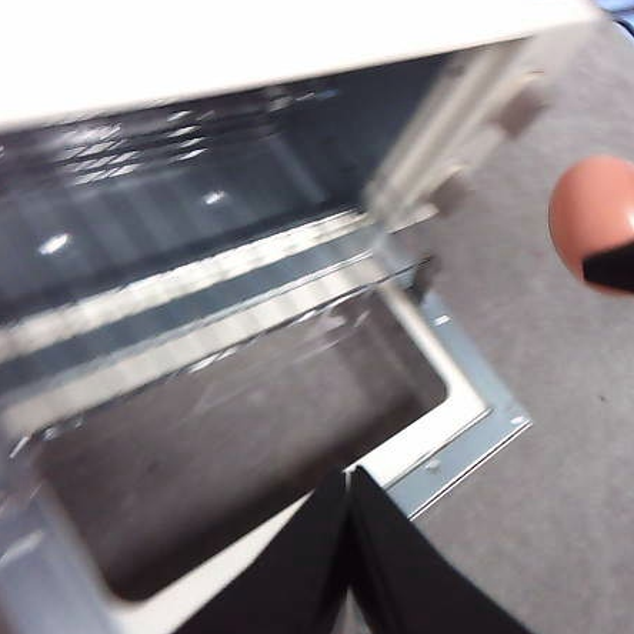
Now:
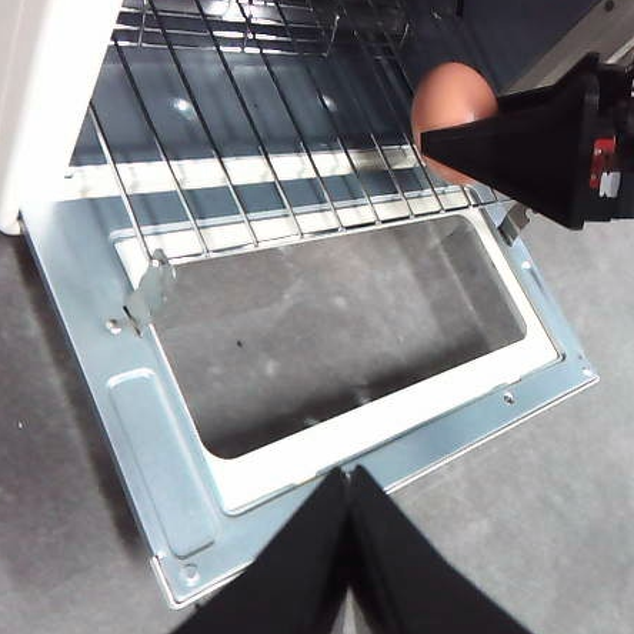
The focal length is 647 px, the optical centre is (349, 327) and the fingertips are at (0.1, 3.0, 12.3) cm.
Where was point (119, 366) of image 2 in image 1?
[7, 543]
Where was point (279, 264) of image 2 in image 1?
[189, 376]
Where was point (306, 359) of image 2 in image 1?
[225, 465]
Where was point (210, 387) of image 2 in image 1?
[124, 522]
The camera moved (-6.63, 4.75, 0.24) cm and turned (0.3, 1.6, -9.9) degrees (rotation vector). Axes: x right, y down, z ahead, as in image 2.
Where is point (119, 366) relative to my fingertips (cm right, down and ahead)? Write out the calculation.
Same point in image 1: (7, 543)
Lens distortion: small
Corrected for the turn = (7, 543) rotated by (-0.3, -1.6, 9.9) degrees = (-50, 486)
Parallax in x = -50 - 119 = -169 px
Pixels from centre = -50 - 349 = -399 px
Depth = (focal length * move right - pixels from centre * move ahead) / parallax = (647 * (-6.63) - (-399) * 0.24) / (-169) = (-4289.61 - (-95.76)) / (-169) = -4193.85 / (-169) = 24.8 cm
Right of the camera = (x - centre x) * depth / focal length = (119 - 349) * 24.8 / 647 = -8.8 cm
Down from the camera = (y - centre y) * depth / focal length = (366 - 327) * 24.8 / 647 = 1.5 cm
From the fingertips = (right, down, depth) - fingertips = (-8.8, 1.5, 24.8) - (0.1, 3.0, 12.3) = (-8.9, -1.5, 12.5) cm
Between the fingers? no
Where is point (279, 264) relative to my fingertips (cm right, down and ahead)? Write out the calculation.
Same point in image 1: (189, 376)
Lens distortion: small
Corrected for the turn = (189, 376) rotated by (-0.3, -1.6, 9.9) degrees = (163, 350)
Parallax in x = 163 - 279 = -116 px
Pixels from centre = 163 - 349 = -186 px
Depth = (focal length * move right - pixels from centre * move ahead) / parallax = (647 * (-6.63) - (-186) * 0.24) / (-116) = (-4289.61 - (-44.64)) / (-116) = -4244.97 / (-116) = 36.6 cm
Right of the camera = (x - centre x) * depth / focal length = (279 - 349) * 36.6 / 647 = -4.0 cm
Down from the camera = (y - centre y) * depth / focal length = (264 - 327) * 36.6 / 647 = -3.6 cm
From the fingertips = (right, down, depth) - fingertips = (-4.0, -3.6, 36.6) - (0.1, 3.0, 12.3) = (-4.1, -6.6, 24.3) cm
Between the fingers? no
